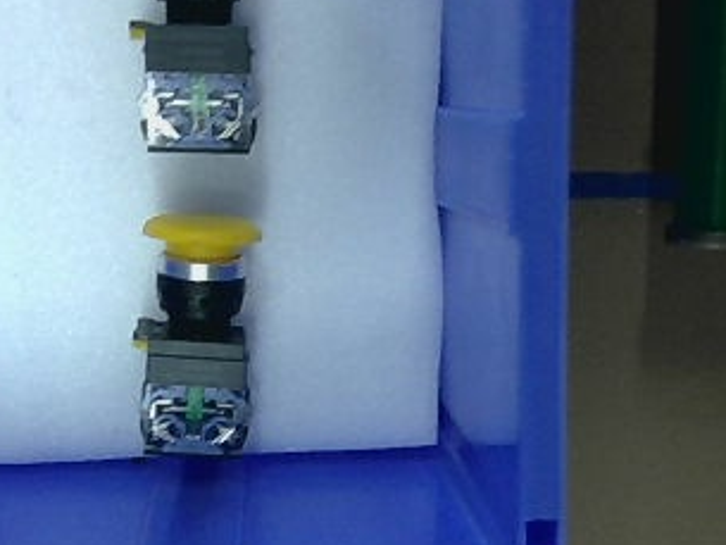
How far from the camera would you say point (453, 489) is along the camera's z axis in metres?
0.36

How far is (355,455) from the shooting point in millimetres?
393

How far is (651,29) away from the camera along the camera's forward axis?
0.41 m

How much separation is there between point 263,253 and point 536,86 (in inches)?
5.38

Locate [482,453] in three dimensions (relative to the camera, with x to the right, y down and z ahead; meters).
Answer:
(0.035, 0.054, 0.332)

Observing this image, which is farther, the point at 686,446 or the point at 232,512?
the point at 686,446

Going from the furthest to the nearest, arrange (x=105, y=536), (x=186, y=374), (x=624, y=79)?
(x=624, y=79), (x=186, y=374), (x=105, y=536)

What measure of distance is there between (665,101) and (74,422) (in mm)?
242

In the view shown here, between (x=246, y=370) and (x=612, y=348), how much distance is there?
150 millimetres

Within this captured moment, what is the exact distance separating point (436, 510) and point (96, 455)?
122 millimetres

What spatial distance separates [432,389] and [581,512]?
0.09m

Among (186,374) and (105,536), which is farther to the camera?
(186,374)

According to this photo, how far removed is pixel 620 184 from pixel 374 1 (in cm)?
11.7

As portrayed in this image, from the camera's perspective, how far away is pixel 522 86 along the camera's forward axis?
10.86 inches

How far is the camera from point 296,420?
38.9 cm

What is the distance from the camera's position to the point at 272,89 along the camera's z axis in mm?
372

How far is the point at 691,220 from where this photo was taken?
1.169 feet

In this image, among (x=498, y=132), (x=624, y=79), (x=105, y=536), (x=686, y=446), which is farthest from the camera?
(x=686, y=446)

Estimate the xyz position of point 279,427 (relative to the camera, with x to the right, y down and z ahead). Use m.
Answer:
(-0.030, 0.055, 0.389)

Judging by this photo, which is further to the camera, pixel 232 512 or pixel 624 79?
pixel 624 79

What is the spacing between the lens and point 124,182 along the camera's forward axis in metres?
0.37

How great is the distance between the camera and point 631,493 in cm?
43.8

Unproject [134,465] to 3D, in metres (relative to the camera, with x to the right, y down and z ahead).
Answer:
(-0.080, 0.068, 0.382)
